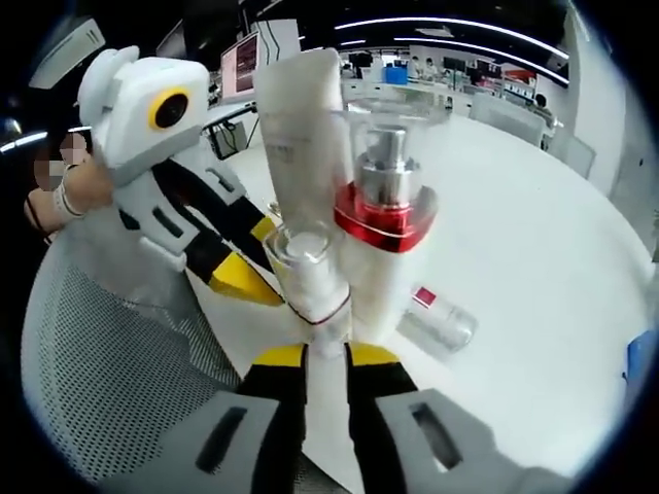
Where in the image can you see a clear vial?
(438,319)

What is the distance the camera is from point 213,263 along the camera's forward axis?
11.1 centimetres

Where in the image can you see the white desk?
[535,257]

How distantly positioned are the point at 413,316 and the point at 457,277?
80 millimetres

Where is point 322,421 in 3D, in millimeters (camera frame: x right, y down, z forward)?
(-4, 129, 122)

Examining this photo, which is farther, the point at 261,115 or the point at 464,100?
the point at 464,100

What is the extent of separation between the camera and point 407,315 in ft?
0.529

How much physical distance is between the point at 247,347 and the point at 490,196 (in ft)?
1.341

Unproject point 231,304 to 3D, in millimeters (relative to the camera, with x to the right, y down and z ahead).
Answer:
(-101, 60, 205)

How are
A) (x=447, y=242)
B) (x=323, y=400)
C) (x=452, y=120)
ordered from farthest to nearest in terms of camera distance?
(x=452, y=120)
(x=447, y=242)
(x=323, y=400)

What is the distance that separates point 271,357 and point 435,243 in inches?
8.44

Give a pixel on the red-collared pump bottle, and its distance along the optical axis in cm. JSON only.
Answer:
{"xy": [384, 221], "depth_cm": 7.5}

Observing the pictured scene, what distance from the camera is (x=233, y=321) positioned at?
190mm

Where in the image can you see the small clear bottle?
[307, 271]

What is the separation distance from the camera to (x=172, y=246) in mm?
99

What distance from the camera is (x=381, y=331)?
13.8cm

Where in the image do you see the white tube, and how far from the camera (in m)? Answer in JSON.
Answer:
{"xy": [302, 129], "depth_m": 0.081}

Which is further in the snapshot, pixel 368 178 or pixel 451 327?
pixel 451 327

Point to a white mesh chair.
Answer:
[113, 371]

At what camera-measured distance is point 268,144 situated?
0.103m

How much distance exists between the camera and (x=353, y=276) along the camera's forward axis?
10.0 centimetres

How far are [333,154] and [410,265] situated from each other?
0.183 ft

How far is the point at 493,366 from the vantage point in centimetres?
12.4
